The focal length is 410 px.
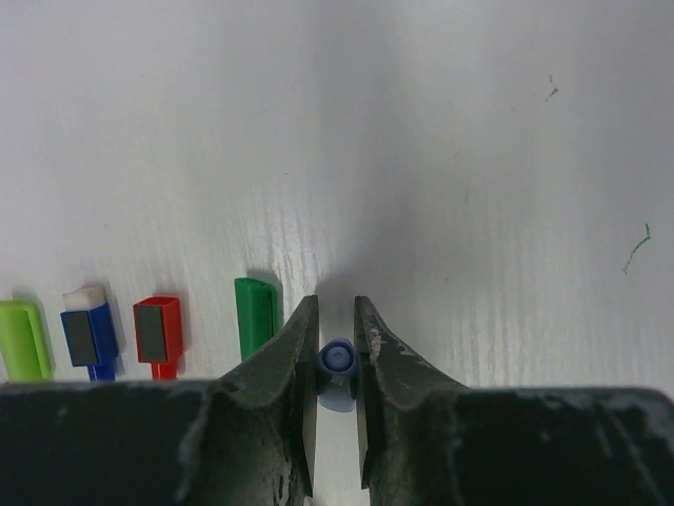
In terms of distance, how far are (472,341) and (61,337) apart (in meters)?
0.166

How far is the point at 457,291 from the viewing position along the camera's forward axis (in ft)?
0.474

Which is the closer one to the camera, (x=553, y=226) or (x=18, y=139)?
(x=553, y=226)

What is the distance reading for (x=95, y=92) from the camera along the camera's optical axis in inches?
5.87

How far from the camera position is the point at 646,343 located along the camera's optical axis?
139 millimetres

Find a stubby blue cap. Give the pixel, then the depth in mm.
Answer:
[337,359], 120 mm

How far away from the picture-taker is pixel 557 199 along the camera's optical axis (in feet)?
0.442

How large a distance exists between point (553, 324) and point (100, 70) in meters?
0.185

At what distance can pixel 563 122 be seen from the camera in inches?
5.13

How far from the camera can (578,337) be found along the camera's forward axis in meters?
0.142

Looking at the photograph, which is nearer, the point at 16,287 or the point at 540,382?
the point at 540,382

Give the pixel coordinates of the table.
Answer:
[474, 158]

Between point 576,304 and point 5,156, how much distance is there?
0.220m

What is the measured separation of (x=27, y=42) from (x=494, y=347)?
0.665ft

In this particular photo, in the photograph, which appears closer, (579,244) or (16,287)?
(579,244)

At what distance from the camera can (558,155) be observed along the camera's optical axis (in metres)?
0.132

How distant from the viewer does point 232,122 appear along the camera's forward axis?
14.5 cm

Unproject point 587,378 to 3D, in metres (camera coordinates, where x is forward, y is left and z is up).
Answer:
(0.144, -0.086, -0.045)

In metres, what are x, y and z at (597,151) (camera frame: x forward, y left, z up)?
(0.130, -0.082, 0.032)
